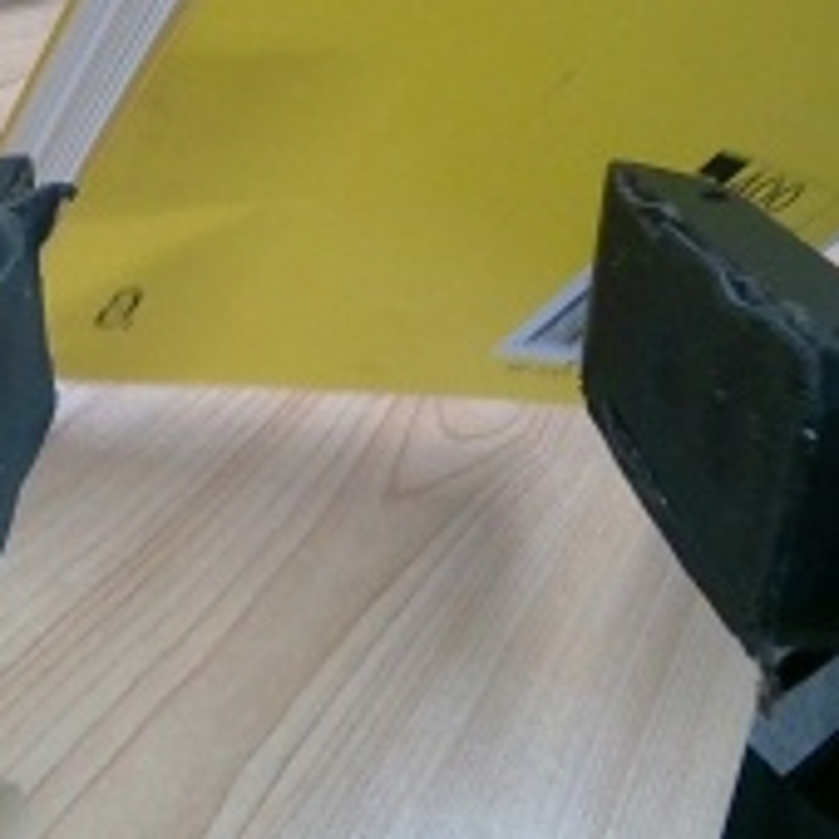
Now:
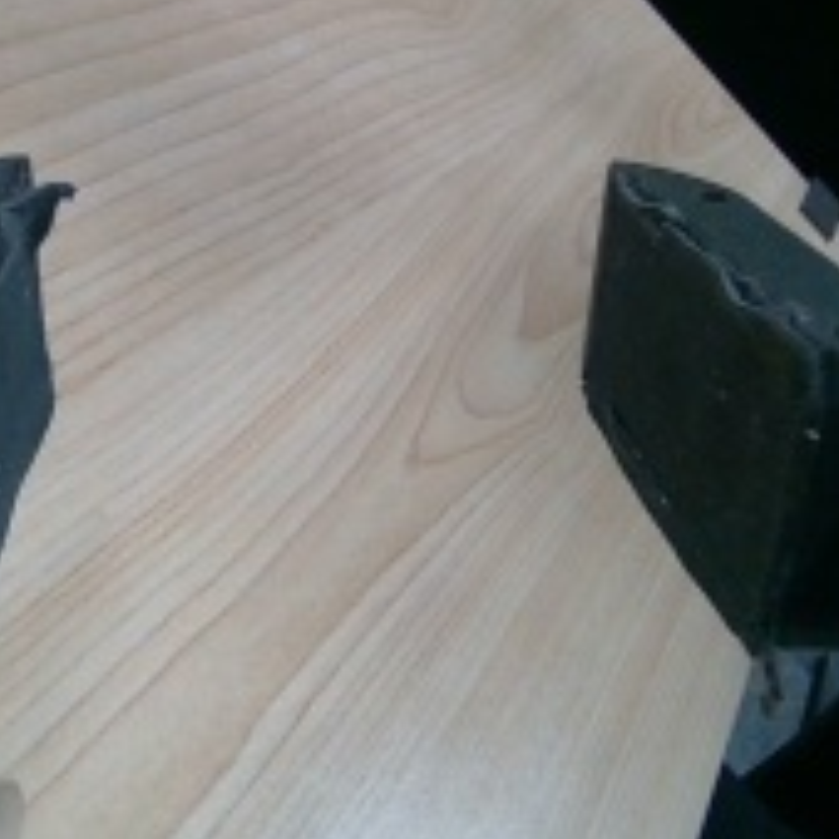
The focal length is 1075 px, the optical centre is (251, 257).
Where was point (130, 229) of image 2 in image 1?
hidden
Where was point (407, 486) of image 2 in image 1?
[387, 520]
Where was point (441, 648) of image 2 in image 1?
[429, 687]
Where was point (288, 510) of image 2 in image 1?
[261, 559]
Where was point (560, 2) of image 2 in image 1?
hidden
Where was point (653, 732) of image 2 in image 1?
[661, 754]
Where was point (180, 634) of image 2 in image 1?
[150, 699]
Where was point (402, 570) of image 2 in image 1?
[384, 609]
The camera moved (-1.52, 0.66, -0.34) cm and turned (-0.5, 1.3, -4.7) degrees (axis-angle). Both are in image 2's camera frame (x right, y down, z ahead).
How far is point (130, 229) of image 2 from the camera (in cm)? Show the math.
Same point in image 1: hidden, so can't triangulate
Estimated depth ≈ 23.5 cm
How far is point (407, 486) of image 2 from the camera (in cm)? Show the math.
Same point in image 1: (387, 520)
Lens distortion: small
Without the rotation = (387, 520) rotated by (0.5, -1.3, 4.7) degrees = (341, 519)
Shift in x = 341 - 407 = -66 px
Pixels from centre = 341 - 251 = 90 px
Depth = (focal length × move right - pixels from centre × move ahead) / shift = (1075 × (-1.52) - 90 × (-0.34)) / (-66) = (-1634 - (-30.6)) / (-66) = -1603.4 / (-66) = 24.3 cm
